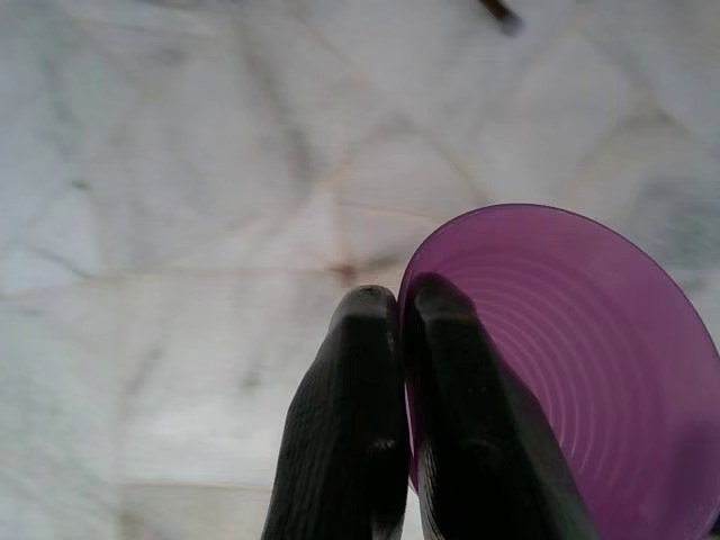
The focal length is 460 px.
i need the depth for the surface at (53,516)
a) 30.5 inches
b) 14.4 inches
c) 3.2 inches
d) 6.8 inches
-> a
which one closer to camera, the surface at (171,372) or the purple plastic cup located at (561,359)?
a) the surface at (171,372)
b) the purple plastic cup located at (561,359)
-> b
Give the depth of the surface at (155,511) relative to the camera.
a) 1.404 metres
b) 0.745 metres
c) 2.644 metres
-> b
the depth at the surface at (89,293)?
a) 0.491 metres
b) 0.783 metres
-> b
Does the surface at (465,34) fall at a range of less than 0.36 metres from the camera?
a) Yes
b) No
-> b
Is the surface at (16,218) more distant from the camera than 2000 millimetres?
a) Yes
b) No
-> b
